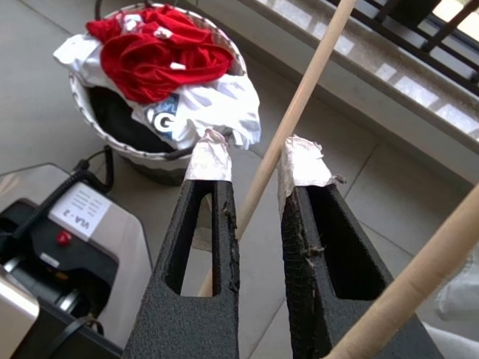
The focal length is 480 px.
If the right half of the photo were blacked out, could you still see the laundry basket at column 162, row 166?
yes
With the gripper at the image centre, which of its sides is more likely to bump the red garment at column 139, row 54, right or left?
left
